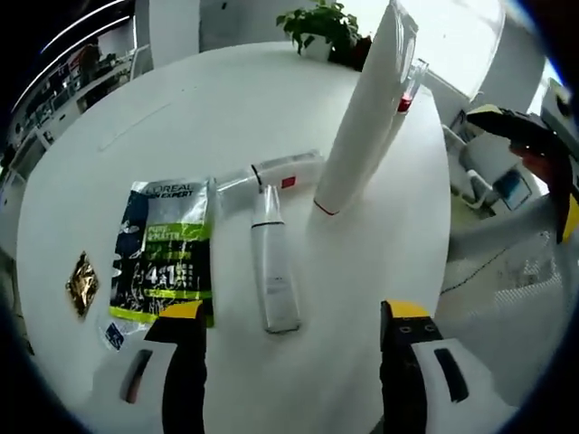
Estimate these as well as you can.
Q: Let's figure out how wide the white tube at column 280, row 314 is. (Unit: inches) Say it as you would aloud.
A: One inch.
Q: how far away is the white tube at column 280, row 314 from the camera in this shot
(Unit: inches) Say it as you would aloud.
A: Five inches.
